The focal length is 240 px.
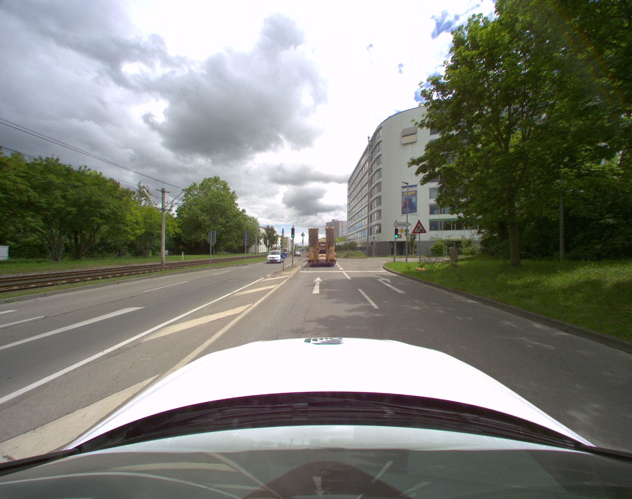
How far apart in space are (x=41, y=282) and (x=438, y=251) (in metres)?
41.3

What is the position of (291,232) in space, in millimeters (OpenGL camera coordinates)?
(-2409, 1272, -20050)

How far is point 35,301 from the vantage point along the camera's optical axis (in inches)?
291

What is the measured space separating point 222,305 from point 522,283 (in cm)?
897

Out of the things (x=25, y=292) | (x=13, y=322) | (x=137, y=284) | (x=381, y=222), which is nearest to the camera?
(x=13, y=322)

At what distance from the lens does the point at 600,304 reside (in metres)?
4.95

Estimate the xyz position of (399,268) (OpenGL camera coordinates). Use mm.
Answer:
(5104, -1314, -15165)

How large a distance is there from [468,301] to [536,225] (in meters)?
16.4

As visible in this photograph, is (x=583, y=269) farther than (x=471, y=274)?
No

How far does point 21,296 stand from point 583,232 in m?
27.9

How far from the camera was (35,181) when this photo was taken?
16.8 metres

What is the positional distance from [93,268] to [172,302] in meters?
18.1

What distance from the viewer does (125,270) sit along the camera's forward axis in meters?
19.3

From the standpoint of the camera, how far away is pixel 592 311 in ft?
15.4

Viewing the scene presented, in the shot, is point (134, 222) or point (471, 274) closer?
point (471, 274)

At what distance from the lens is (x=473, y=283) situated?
8.37 m

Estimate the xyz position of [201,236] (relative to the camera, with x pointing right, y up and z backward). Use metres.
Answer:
(-24.53, 2.38, -48.63)

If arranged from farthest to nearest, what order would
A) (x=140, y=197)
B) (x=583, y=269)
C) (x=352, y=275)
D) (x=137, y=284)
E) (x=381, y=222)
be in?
(x=381, y=222), (x=140, y=197), (x=352, y=275), (x=137, y=284), (x=583, y=269)

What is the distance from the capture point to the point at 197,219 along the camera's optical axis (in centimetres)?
5289

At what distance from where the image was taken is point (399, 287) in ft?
31.0

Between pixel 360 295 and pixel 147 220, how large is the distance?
2948 cm

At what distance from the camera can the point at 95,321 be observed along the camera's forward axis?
5.18 m
